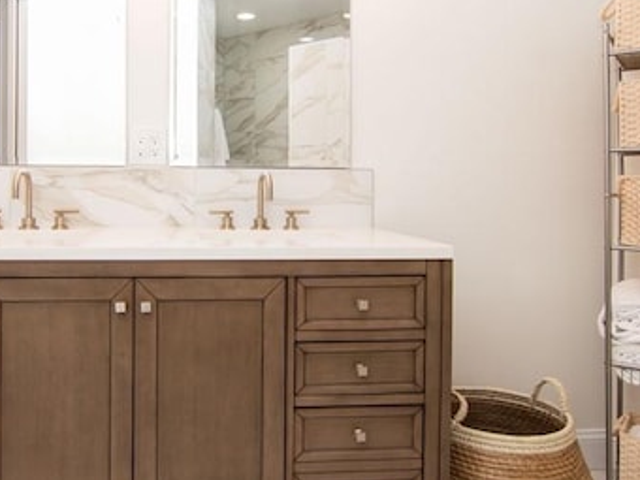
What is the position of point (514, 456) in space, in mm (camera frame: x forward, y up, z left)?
(1682, -554, -485)

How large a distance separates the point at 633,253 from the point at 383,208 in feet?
2.94

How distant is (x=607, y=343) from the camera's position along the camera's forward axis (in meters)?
1.93

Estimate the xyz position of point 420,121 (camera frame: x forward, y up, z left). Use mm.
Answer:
(2084, 421, -337)

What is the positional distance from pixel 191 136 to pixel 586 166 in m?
1.40

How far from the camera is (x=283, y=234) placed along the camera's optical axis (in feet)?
5.84

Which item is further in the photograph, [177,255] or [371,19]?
[371,19]

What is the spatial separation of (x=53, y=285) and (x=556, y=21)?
191 cm

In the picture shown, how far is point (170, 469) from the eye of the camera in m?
1.39

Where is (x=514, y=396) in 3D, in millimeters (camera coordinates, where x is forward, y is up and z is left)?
(2009, -479, -586)

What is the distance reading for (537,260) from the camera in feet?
7.34

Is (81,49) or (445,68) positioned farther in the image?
(445,68)

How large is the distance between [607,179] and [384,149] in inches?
25.8

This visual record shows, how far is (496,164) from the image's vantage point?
2.16 meters

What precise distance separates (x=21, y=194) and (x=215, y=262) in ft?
2.73

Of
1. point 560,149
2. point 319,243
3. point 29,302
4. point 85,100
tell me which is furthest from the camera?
point 560,149

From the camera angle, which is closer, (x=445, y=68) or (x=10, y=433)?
(x=10, y=433)

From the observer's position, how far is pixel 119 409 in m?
1.34

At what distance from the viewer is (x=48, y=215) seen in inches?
70.4

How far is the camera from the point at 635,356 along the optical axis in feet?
6.17

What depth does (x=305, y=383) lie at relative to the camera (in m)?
1.45

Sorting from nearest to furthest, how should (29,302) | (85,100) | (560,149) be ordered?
(29,302), (85,100), (560,149)

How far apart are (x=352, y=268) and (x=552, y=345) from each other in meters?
1.15
